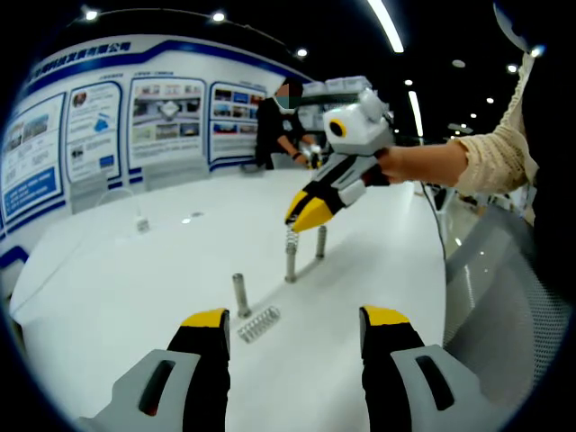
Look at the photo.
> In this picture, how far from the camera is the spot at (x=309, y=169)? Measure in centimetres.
Estimated at 156.2 cm.
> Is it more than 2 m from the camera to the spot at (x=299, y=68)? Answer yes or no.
yes
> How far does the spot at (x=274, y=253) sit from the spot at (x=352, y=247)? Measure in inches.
They're about 5.9 in apart.
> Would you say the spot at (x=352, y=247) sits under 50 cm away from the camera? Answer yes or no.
yes
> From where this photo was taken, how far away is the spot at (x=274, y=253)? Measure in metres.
That's 0.333 m.
